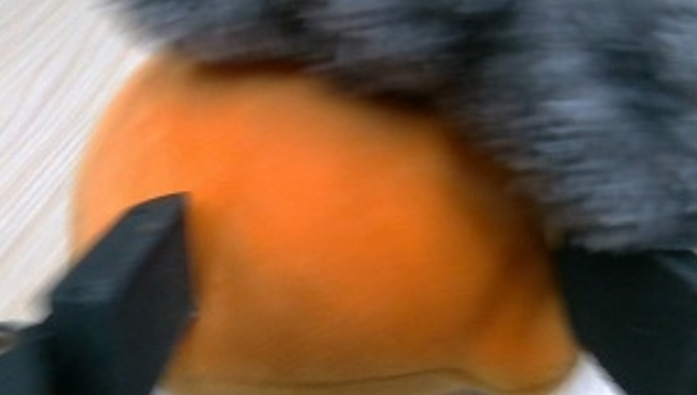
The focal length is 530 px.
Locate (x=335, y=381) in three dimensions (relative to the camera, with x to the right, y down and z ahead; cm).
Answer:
(-0.3, 3.6, 10.4)

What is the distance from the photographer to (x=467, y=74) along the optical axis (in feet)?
0.257

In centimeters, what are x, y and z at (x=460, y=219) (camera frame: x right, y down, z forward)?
(1.8, 0.4, 8.7)

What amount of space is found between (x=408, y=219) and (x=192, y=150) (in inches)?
1.56

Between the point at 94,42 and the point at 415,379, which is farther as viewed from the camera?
the point at 94,42

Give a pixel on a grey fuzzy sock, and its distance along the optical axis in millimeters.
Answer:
(494,33), 86 millimeters

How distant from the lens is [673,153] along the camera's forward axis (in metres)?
0.074

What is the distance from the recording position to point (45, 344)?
63mm

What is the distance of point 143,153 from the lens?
3.82 inches

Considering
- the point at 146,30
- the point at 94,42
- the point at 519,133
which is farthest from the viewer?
the point at 94,42

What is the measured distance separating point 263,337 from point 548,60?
60 mm

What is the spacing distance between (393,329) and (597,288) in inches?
1.31

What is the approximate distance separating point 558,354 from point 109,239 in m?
0.078

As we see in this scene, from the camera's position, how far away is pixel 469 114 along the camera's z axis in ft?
0.266

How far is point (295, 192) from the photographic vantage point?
0.086 meters

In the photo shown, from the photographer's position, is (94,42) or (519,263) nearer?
(519,263)

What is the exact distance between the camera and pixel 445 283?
0.087m

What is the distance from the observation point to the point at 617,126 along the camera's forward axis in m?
0.073
